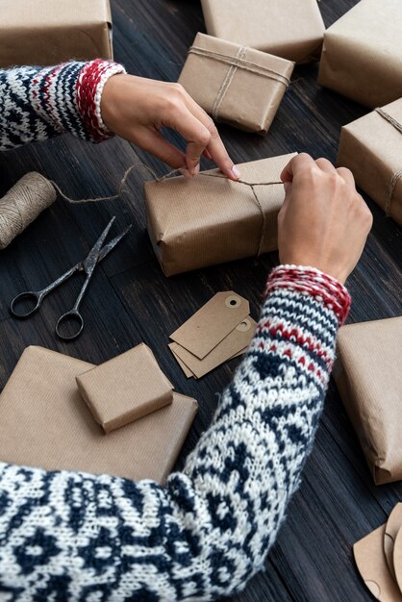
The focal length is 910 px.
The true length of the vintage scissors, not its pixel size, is sixteen centimetres.
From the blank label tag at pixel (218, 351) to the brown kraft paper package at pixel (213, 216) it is sixteen centimetres.
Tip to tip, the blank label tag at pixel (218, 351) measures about nine centimetres.
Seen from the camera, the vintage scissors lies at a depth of one hundred seven centimetres.
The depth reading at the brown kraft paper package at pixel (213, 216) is one hundred five centimetres.
